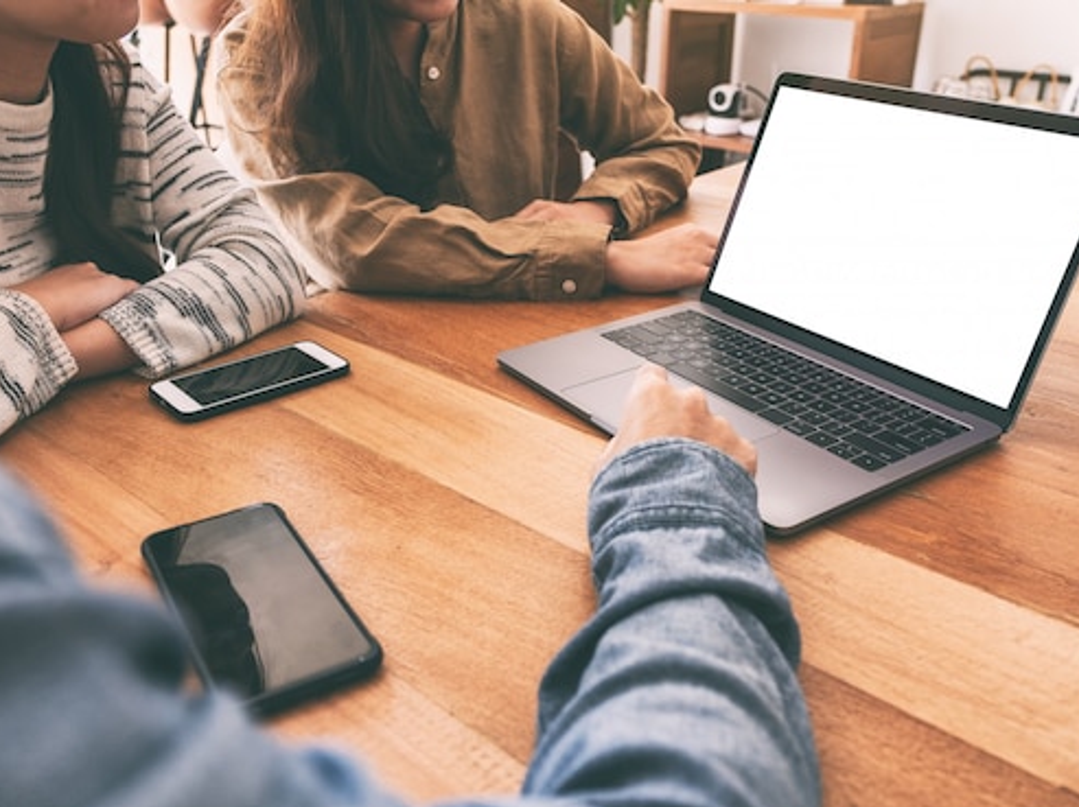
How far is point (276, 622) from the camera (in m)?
0.537
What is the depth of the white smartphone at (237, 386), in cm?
83.6
